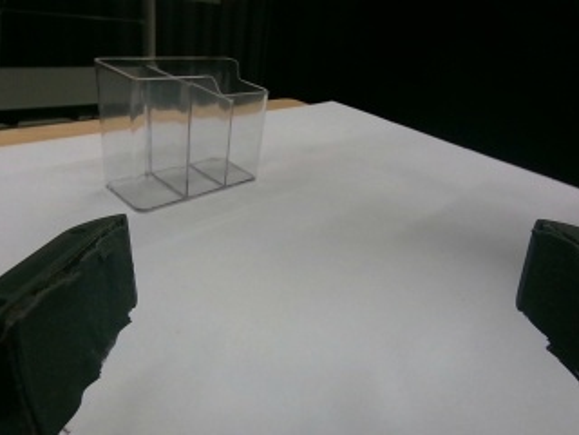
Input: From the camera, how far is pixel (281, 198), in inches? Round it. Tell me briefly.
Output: In camera coordinates, pixel (281, 198) has a depth of 14 inches.
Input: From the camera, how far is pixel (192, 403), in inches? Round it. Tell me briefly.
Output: In camera coordinates, pixel (192, 403) has a depth of 7 inches.
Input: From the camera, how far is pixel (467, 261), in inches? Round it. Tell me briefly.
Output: In camera coordinates, pixel (467, 261) has a depth of 13 inches.
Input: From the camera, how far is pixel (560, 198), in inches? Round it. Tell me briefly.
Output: In camera coordinates, pixel (560, 198) has a depth of 19 inches.
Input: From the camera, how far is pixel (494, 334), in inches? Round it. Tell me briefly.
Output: In camera coordinates, pixel (494, 334) has a depth of 10 inches.
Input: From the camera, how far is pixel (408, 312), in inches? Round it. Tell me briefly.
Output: In camera coordinates, pixel (408, 312) has a depth of 10 inches.
